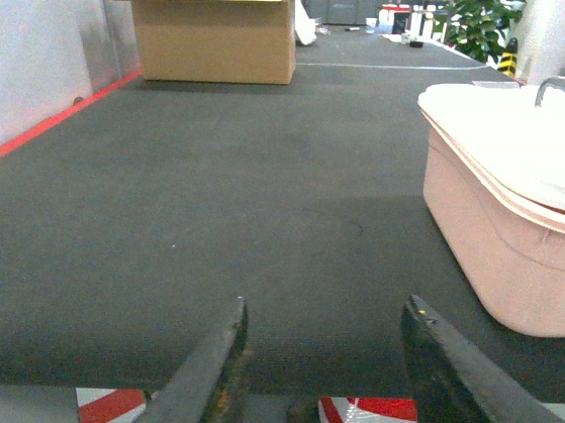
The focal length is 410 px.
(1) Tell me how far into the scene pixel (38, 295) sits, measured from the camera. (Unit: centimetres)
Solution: 43
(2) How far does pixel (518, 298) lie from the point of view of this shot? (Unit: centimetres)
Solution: 35
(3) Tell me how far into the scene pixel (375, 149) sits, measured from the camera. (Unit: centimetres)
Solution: 79
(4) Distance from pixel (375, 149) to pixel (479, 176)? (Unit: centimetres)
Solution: 44
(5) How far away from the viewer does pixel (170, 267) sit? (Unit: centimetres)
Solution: 47
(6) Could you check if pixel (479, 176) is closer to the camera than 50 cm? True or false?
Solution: True.
